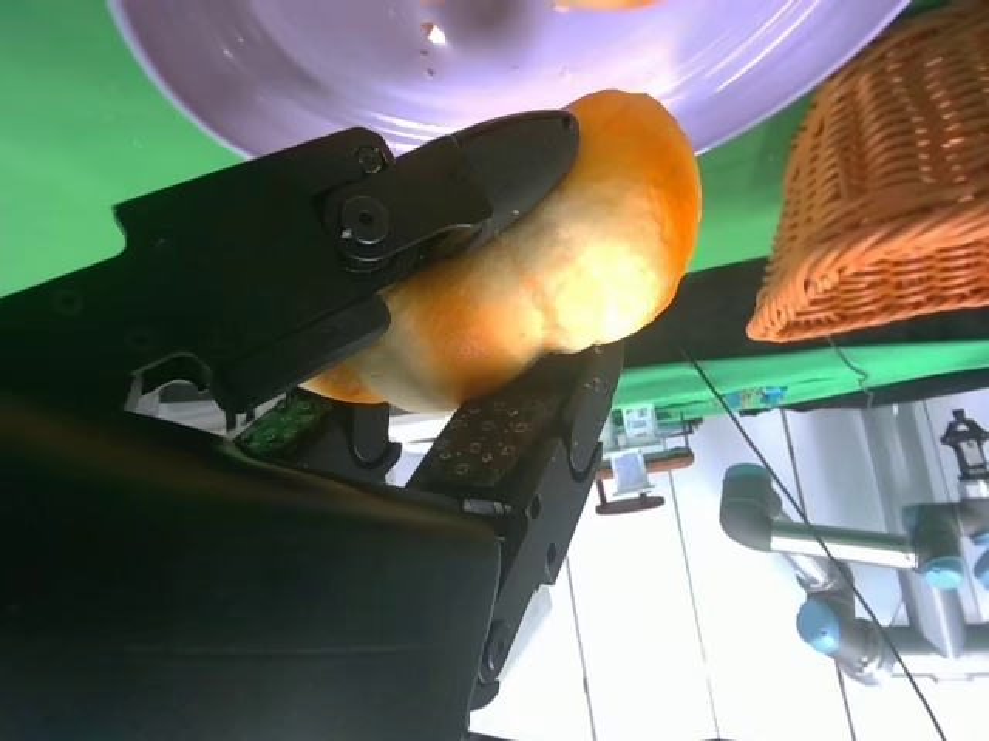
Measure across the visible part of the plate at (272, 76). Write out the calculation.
Actual span ≈ 19.2 cm
Edges: (152, 77), (822, 77)
Span in pixels = 822 − 152 = 670 px
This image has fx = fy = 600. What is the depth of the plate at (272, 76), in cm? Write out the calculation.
Depth = focal length × actual span ÷ span in pixels = 600 × 19.2 ÷ 670 = 17.2 cm
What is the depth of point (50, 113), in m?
0.181
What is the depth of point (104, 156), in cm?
20.6
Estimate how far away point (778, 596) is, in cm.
177.6
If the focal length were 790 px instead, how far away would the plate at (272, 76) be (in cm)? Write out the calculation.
Depth = focal length × actual span ÷ span in pixels = 790 × 19.2 ÷ 670 = 22.6 cm
